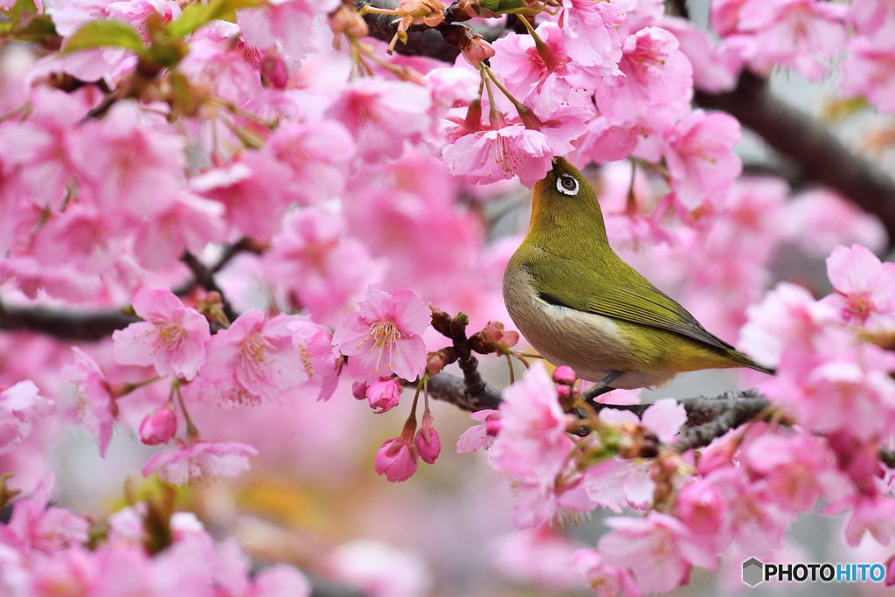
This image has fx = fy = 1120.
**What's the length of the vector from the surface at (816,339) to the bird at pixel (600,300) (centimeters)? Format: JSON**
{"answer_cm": 12.1}

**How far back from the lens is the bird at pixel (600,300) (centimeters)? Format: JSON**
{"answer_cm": 38.9}

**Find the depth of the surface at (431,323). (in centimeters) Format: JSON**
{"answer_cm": 34.6}

